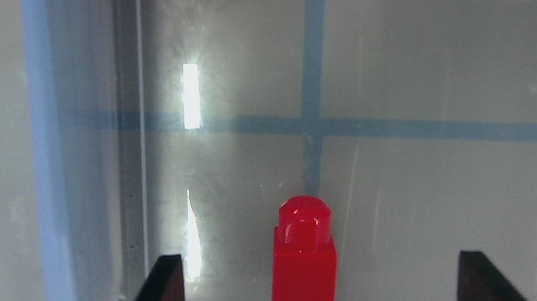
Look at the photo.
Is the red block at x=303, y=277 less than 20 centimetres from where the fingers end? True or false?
true

